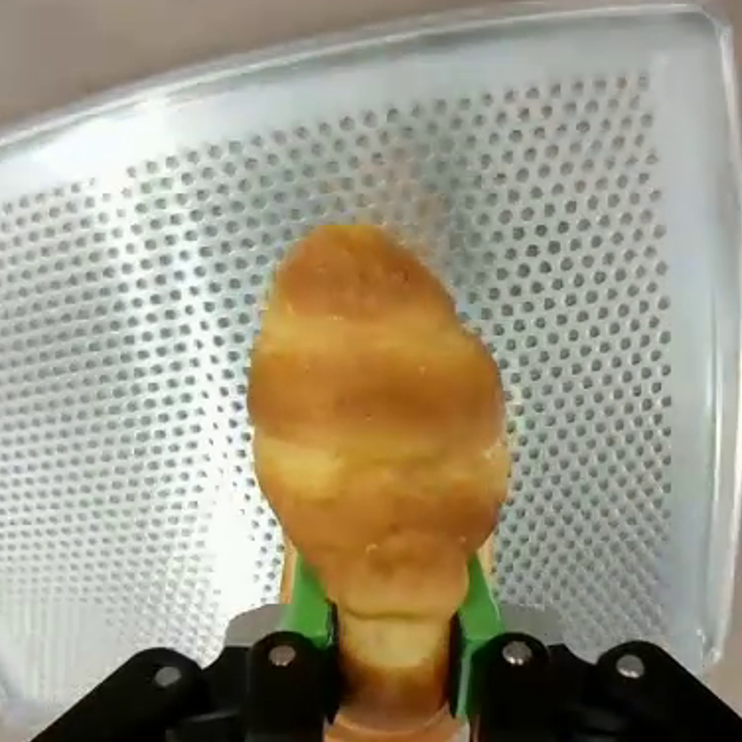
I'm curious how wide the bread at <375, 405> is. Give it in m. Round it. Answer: 0.04 m or so.
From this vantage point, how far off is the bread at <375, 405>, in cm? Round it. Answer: 11 cm.
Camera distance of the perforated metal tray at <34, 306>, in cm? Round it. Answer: The camera is 27 cm from the perforated metal tray at <34, 306>.
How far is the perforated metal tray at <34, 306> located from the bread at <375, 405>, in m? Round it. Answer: About 0.22 m, straight-line.
